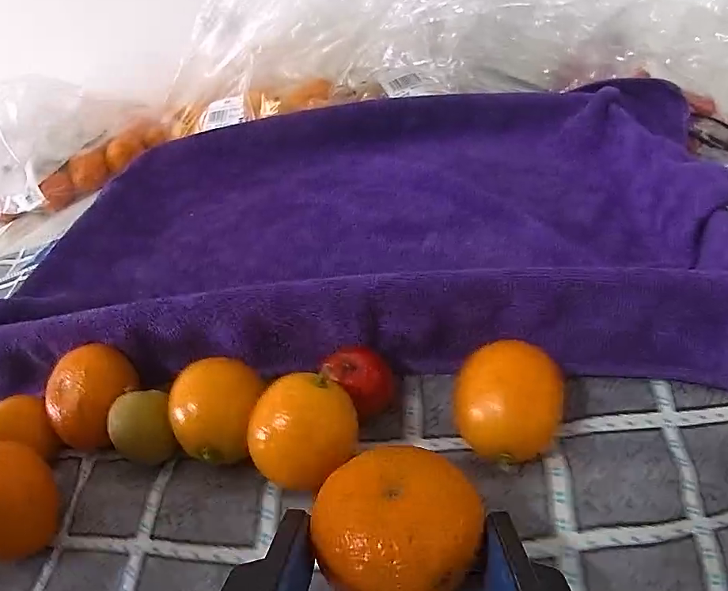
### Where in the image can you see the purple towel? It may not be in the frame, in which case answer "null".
[428, 233]

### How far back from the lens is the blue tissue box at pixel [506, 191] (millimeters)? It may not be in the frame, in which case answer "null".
null

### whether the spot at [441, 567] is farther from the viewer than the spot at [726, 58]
no

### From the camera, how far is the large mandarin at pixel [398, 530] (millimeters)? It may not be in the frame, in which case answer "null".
about 90mm

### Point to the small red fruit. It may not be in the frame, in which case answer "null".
[361, 378]

